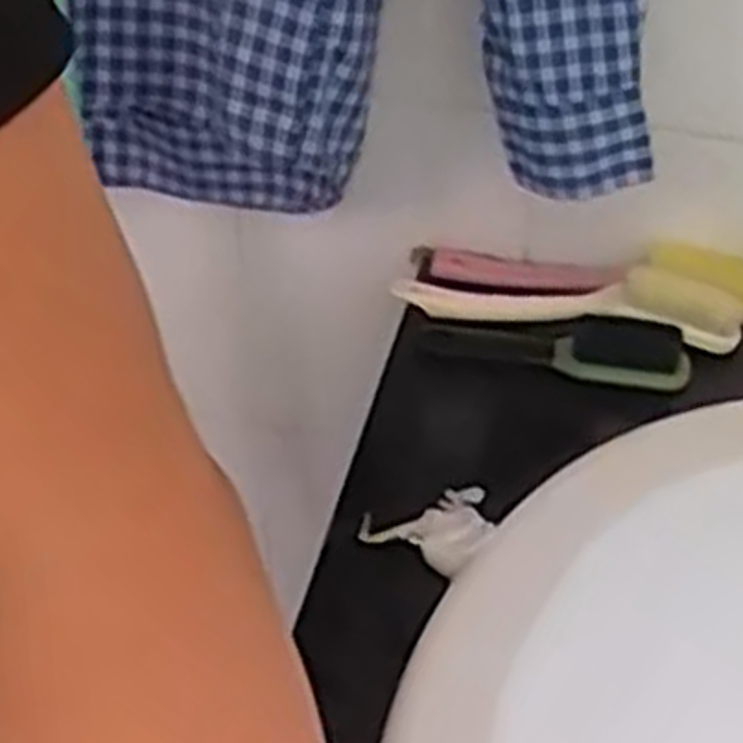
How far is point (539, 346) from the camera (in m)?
0.81
